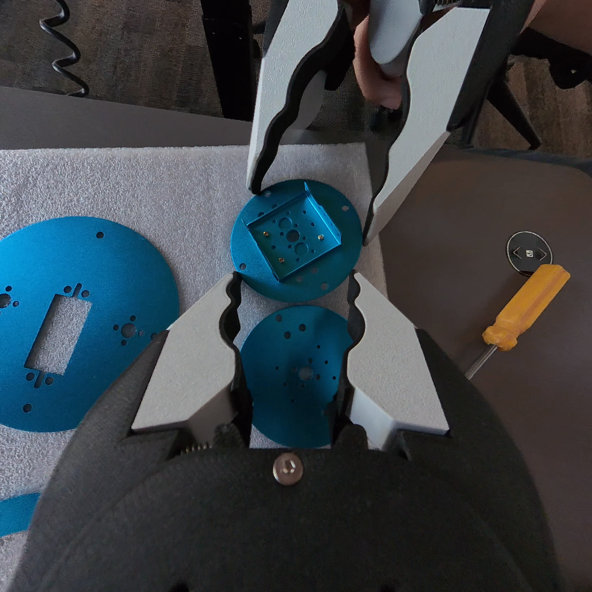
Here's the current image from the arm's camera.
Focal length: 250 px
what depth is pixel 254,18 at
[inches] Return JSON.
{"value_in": 42.1}
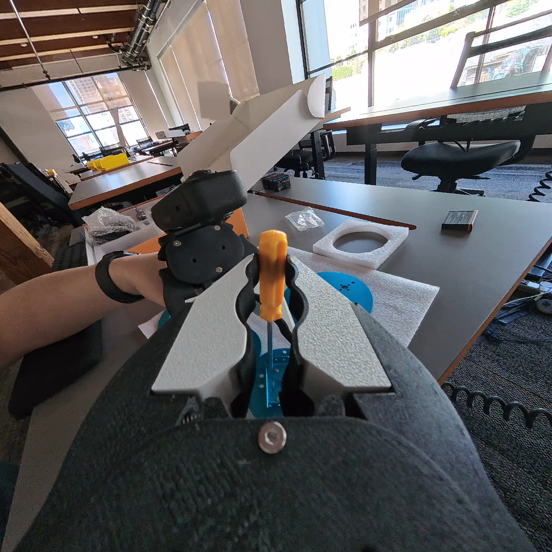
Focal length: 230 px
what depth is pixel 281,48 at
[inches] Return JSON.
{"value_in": 139.2}
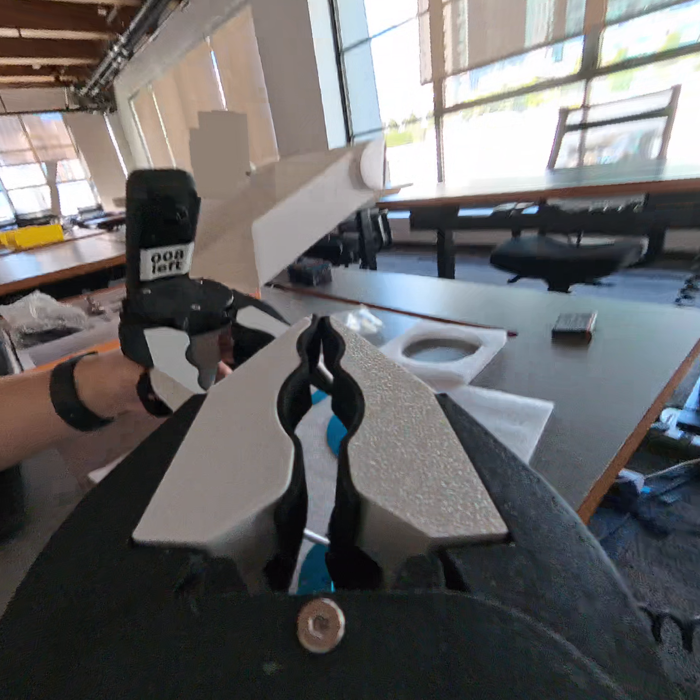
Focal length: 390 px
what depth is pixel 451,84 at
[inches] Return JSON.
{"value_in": 137.4}
